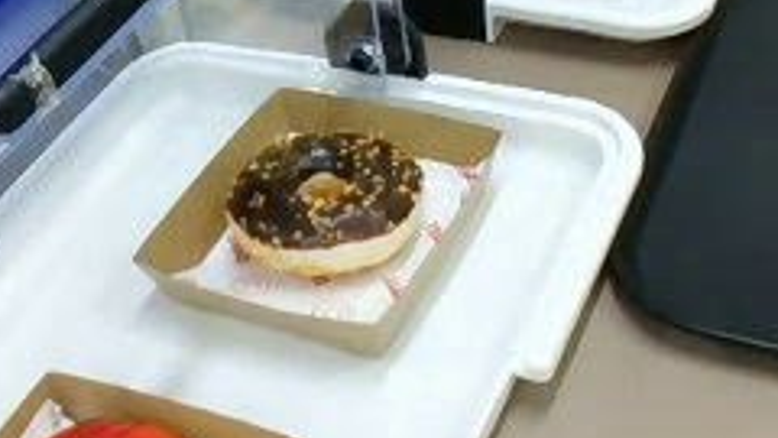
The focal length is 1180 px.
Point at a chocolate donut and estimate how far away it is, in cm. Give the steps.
Position in the image: (325, 202)
Edges: (228, 204), (419, 204)
Size in pixels = 419 − 228 = 191 px
True size ≈ 9.2 cm
Distance = focal length × true size ÷ size in pixels = 1180 × 9.2 ÷ 191 = 56.8 cm
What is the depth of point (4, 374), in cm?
54.0
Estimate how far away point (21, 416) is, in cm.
49.0
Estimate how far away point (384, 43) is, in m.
0.609
